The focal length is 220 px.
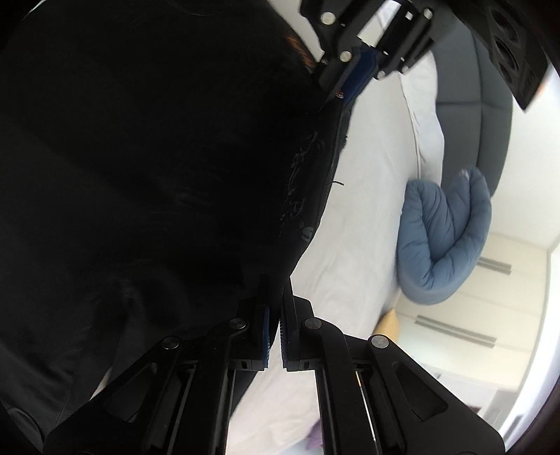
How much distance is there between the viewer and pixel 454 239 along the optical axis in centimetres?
68.7

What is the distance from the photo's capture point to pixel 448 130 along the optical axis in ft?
3.568

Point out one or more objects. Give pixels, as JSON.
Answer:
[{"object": "pants", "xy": [158, 168]}]
